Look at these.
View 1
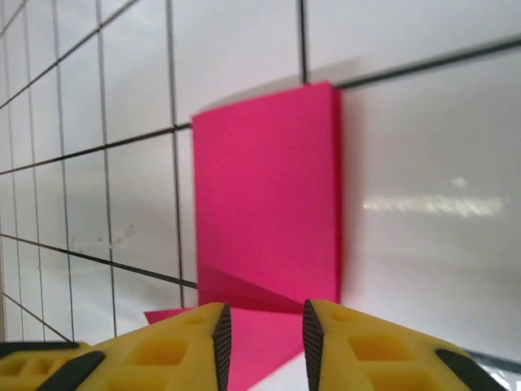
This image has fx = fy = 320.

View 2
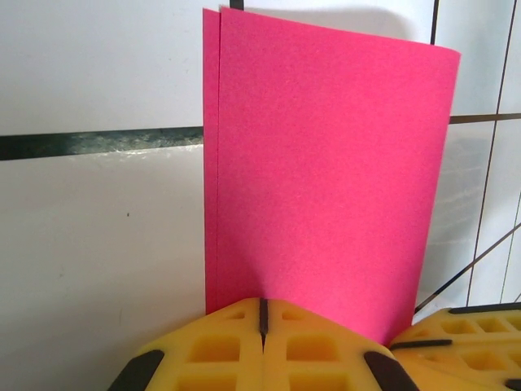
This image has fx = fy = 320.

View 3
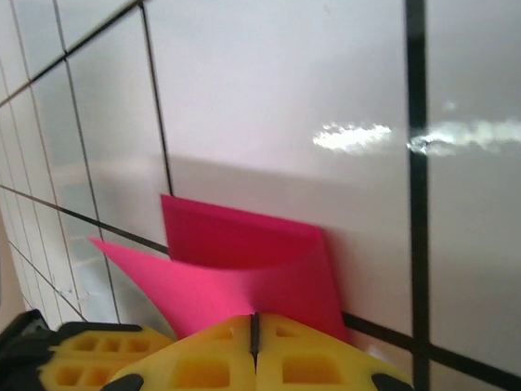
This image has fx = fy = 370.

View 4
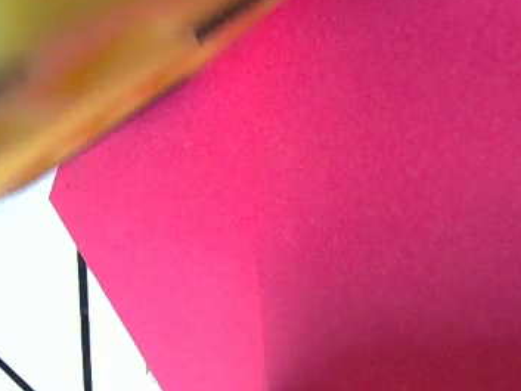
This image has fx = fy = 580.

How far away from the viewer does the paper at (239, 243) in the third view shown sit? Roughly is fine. 5 inches
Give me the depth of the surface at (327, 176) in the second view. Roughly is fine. 4 inches
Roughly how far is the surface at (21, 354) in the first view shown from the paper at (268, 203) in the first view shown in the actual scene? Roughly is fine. 5 inches
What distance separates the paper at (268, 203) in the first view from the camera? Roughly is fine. 6 inches
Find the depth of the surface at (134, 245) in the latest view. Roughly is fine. 4 inches
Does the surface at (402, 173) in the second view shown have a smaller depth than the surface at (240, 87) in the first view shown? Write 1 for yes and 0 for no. 1
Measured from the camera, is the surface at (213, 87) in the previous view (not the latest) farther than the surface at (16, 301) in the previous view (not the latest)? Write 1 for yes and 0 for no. 0
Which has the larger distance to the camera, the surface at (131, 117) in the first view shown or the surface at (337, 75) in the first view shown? The surface at (131, 117) in the first view shown
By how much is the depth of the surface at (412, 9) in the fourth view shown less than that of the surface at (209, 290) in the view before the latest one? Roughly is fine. 2 inches
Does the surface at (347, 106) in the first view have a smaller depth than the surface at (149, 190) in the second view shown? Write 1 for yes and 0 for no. 0
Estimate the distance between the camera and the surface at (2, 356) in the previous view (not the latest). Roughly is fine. 6 inches
